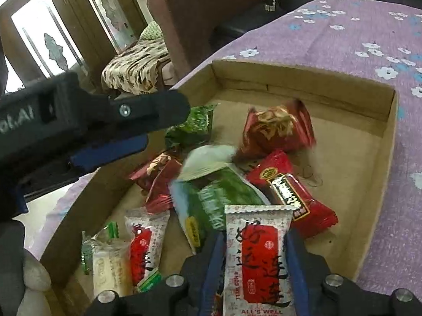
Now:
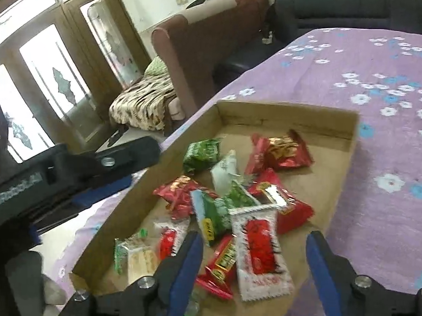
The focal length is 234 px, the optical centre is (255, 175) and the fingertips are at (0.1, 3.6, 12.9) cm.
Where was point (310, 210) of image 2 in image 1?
[332, 215]
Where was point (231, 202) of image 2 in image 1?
[223, 193]
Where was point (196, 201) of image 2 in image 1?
[178, 190]
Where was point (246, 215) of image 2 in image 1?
[248, 217]
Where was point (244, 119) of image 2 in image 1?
[245, 83]
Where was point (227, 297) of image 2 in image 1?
out of view
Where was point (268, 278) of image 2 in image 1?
[264, 310]
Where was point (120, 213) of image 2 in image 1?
[87, 198]
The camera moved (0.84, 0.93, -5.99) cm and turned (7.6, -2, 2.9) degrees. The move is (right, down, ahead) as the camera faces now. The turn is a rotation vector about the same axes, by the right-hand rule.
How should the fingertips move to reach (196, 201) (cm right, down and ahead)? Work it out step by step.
Same point in image 1: (178, 190)
Lens distortion: small
Without the rotation = (178, 190) rotated by (-7.6, 2, -2.9) degrees = (187, 225)
Shift in y = 225 − 201 = 24 px
Pixels from centre = 225 − 175 = 50 px
Depth = (focal length × move down − pixels from centre × move ahead) ÷ shift = (234 × 0.93 − 50 × (-5.99)) ÷ 24 = (217.62 − (-299.5)) ÷ 24 = 517.12 ÷ 24 = 21.5 cm
Right of the camera ≈ -5.6 cm
Down from the camera ≈ 2.5 cm
From the fingertips = (right, down, depth) − fingertips = (-5.6, 2.5, 21.5) − (0.1, 3.6, 12.9) = (-5.7, -1.1, 8.6) cm
Between the fingers? no
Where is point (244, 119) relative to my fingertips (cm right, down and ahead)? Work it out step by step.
Same point in image 1: (245, 83)
Lens distortion: small
Without the rotation = (245, 83) rotated by (-7.6, 2, -2.9) degrees = (250, 118)
Shift in x = 250 − 244 = 6 px, too small to triangulate
Depth ≈ 31.5 cm
Right of the camera ≈ -1.6 cm
Down from the camera ≈ -7.7 cm
From the fingertips = (right, down, depth) − fingertips = (-1.6, -7.7, 31.5) − (0.1, 3.6, 12.9) = (-1.7, -11.3, 18.6) cm
Between the fingers? no
